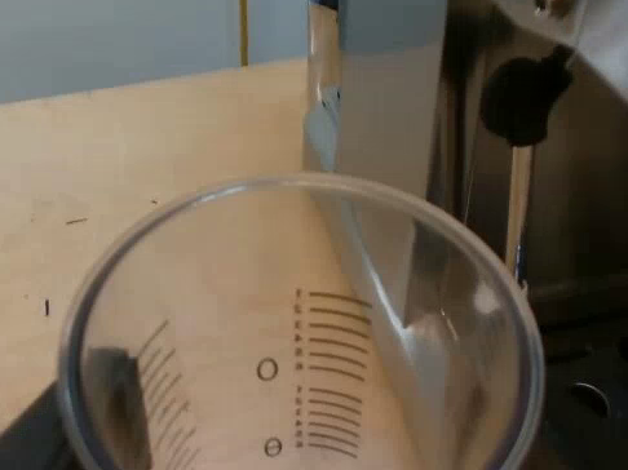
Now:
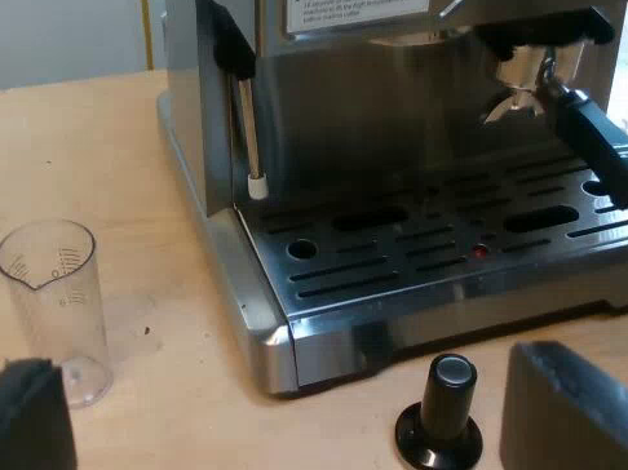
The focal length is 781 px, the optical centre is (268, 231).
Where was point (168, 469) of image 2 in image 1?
out of view
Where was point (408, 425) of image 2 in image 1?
out of view
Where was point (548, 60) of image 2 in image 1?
out of view
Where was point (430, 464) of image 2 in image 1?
out of view
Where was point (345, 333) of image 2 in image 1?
out of view
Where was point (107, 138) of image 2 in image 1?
[230, 166]
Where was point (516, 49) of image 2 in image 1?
out of view
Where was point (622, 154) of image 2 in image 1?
out of view
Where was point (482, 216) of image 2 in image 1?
out of view
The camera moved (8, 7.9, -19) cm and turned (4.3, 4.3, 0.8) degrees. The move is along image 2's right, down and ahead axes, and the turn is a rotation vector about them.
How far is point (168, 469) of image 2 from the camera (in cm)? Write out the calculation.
In image 1: out of view, so can't triangulate
Depth by eye ≈ 44.6 cm
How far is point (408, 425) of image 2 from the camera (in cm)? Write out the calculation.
In image 1: out of view, so can't triangulate
Depth by eye ≈ 45.2 cm
